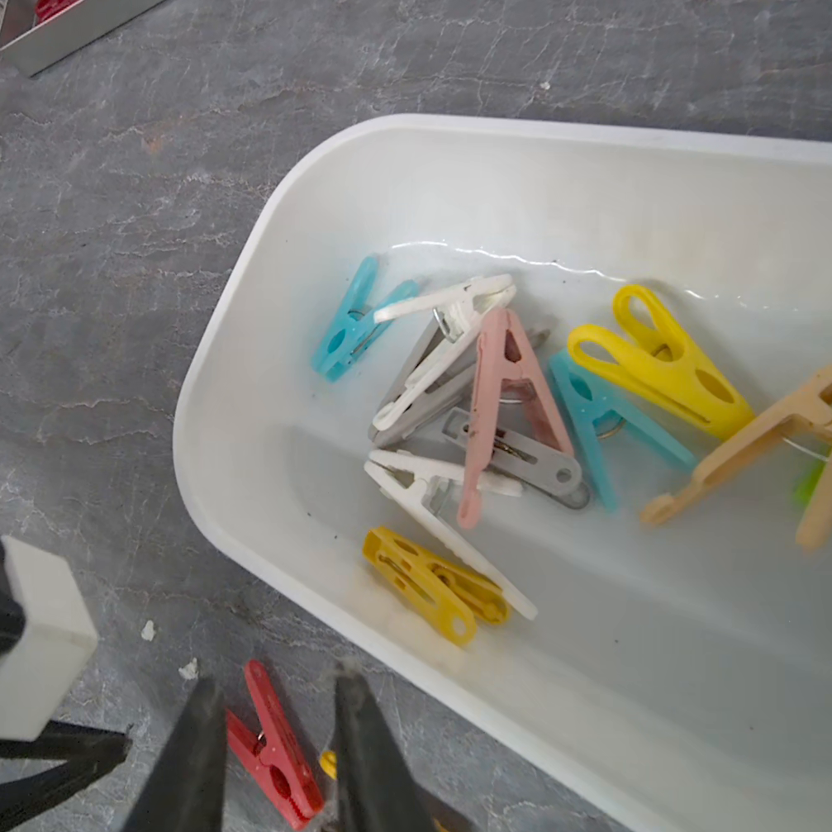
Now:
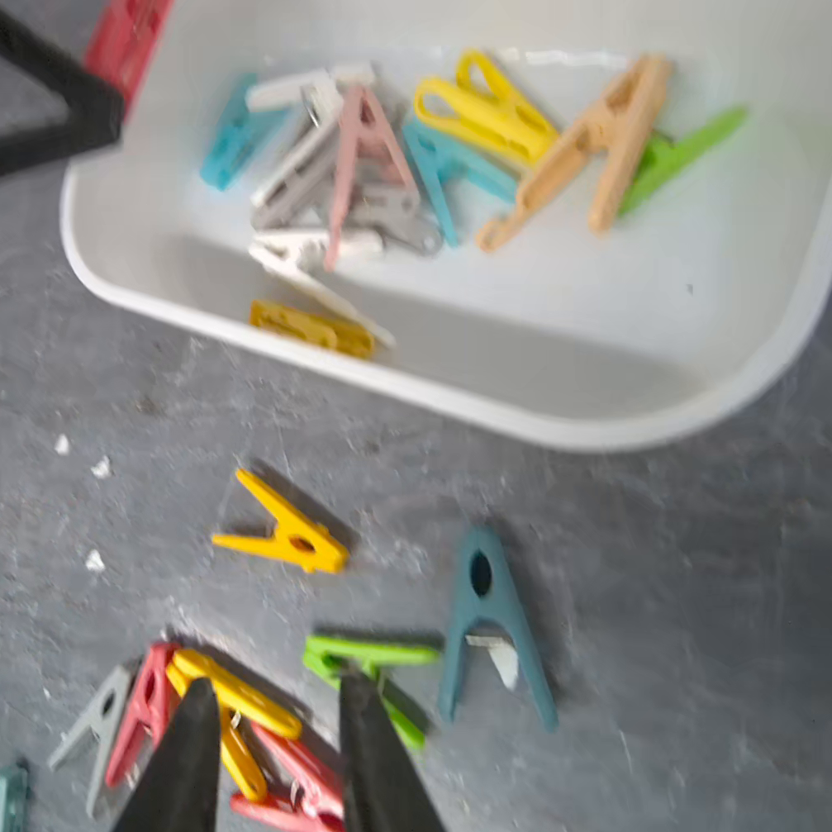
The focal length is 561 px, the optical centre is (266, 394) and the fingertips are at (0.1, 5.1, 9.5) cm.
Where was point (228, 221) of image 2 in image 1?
[341, 422]
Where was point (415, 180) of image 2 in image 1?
[564, 424]
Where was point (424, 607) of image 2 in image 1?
out of view
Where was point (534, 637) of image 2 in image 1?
out of view
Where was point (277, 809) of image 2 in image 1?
out of view
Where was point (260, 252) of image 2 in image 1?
[378, 474]
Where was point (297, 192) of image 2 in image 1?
[423, 409]
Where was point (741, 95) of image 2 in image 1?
out of view
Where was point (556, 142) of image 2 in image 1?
[749, 423]
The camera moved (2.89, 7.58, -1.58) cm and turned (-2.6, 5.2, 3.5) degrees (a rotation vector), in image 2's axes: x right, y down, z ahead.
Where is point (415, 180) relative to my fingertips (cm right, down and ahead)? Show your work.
Same point in image 1: (564, 424)
Lens distortion: small, but non-square pixels can throw off triangulation
Depth by eye ~ 23.0 cm
Right of the camera ~ 6.1 cm
Down from the camera ~ -8.2 cm
From the fingertips = (right, down, depth) - fingertips = (6.1, -8.2, 23.0) - (0.1, 5.1, 9.5) = (6.0, -13.3, 13.5) cm
Between the fingers? no
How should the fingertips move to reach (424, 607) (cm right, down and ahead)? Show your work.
Same point in image 1: out of view, so can't triangulate
Depth by eye ~ 20.2 cm
Right of the camera ~ 5.7 cm
Down from the camera ~ 7.2 cm
From the fingertips = (right, down, depth) - fingertips = (5.7, 7.2, 20.2) - (0.1, 5.1, 9.5) = (5.6, 2.1, 10.7) cm
Between the fingers? no
